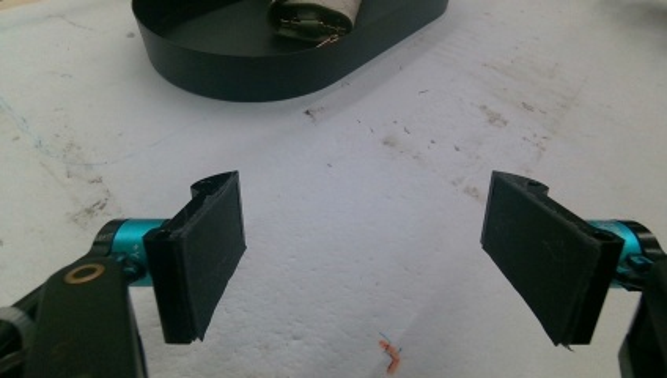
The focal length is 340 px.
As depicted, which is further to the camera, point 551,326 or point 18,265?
point 18,265

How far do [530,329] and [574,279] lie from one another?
0.246ft

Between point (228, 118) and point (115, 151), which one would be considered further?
point (228, 118)

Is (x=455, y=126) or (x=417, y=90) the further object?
(x=417, y=90)

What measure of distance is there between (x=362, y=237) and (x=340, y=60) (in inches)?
4.91

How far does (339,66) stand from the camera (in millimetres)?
223

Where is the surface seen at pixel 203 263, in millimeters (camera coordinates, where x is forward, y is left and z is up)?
(78, 30, -17)

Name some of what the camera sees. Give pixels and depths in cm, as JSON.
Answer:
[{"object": "tiny orange scrap", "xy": [392, 353], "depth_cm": 12.1}]

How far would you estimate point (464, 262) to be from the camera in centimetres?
14.8

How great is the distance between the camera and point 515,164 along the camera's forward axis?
0.630 ft

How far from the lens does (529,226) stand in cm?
8.5

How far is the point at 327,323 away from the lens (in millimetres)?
126

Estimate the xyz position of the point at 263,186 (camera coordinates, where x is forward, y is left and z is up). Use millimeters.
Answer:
(167, 34, 1)

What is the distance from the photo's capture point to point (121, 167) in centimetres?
16.7

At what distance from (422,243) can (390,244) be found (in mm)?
14

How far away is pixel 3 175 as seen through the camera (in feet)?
0.519

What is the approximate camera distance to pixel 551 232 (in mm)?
77
